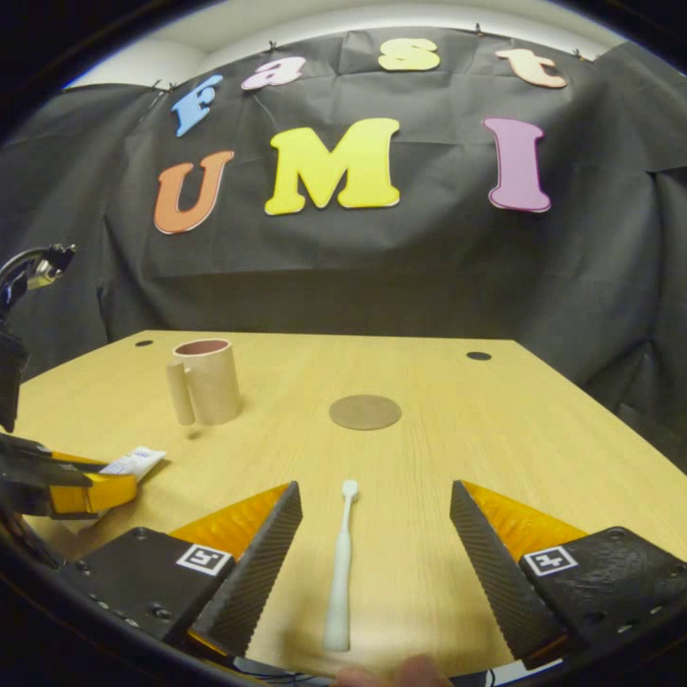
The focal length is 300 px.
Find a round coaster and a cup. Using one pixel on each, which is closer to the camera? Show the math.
Round coaster: pixel (364, 411), depth ≈ 38.2 cm
Cup: pixel (203, 385), depth ≈ 30.9 cm
Depths: 30.9 < 38.2
Closer to the camera: cup
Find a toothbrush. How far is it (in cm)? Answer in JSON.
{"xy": [343, 575], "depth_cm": 14.5}
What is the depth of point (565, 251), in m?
0.595
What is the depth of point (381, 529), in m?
0.196
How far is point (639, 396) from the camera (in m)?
0.596
